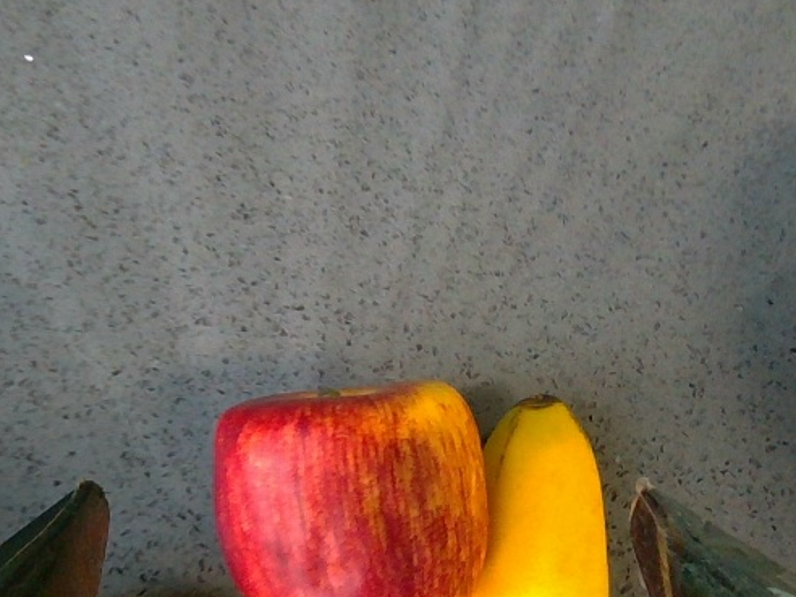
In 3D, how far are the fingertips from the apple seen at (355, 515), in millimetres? 38 mm
